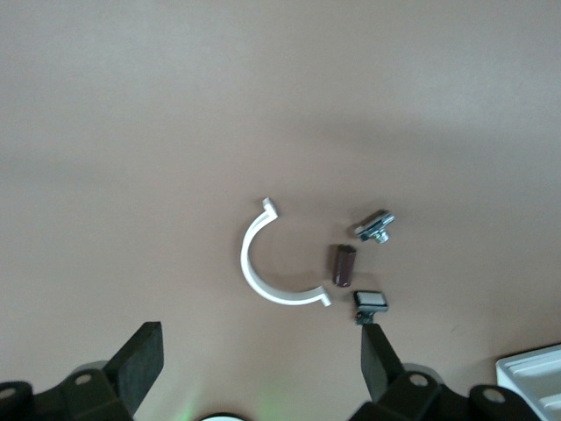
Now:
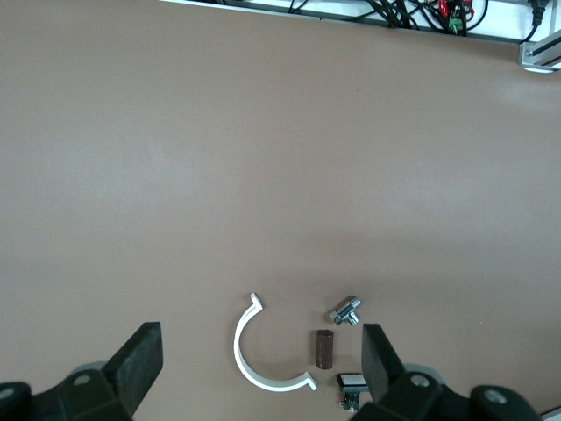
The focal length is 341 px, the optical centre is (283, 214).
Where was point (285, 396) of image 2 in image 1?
[295, 310]
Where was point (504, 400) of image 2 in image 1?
on the gripper
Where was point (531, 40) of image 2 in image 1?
out of view
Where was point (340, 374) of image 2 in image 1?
[357, 292]
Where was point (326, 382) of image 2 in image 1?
[341, 298]
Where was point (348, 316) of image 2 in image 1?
[376, 233]
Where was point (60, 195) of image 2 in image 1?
[15, 52]
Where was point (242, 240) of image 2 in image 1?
[256, 132]
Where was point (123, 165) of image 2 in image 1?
[96, 14]
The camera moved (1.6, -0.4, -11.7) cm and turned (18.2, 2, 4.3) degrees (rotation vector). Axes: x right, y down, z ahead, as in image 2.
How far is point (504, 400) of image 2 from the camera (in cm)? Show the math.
In image 1: it moves with the camera, so can't triangulate
Estimated depth ≈ 9.3 cm
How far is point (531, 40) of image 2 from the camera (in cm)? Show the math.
In image 1: out of view, so can't triangulate
Estimated depth ≈ 62.3 cm
